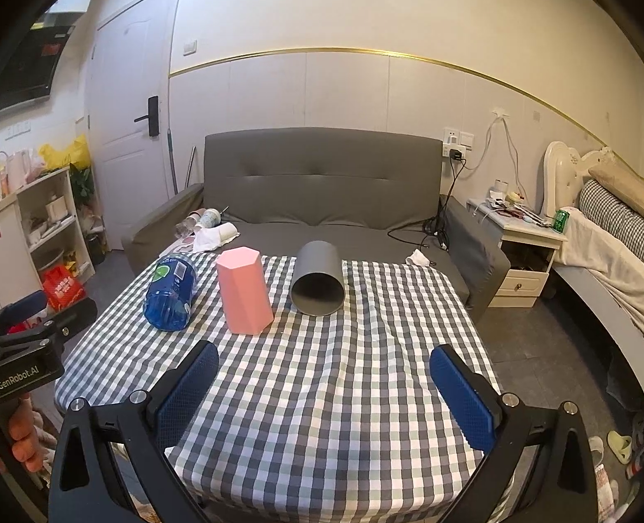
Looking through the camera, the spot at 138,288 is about 37 cm away.
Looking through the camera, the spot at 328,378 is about 24 cm away.
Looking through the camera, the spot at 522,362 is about 78 cm away.
